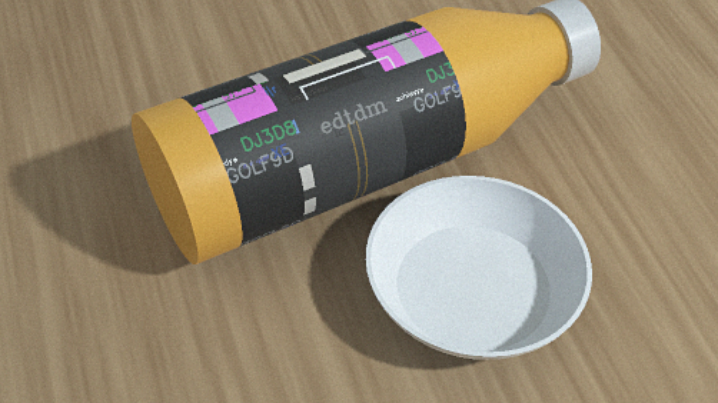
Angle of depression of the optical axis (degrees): 49
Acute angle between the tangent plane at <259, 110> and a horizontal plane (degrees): 12
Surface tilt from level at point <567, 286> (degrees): 53
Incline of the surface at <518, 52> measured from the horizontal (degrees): 42
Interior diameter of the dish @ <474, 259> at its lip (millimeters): 69
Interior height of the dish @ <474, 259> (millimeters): 14
